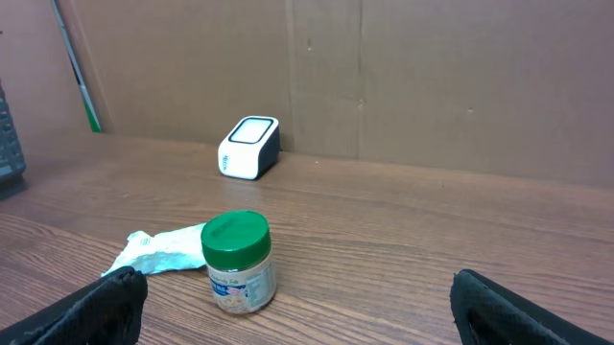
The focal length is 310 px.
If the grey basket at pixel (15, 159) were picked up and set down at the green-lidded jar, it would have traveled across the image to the right.
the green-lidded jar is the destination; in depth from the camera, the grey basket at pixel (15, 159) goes closer
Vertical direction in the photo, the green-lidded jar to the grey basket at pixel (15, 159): up.
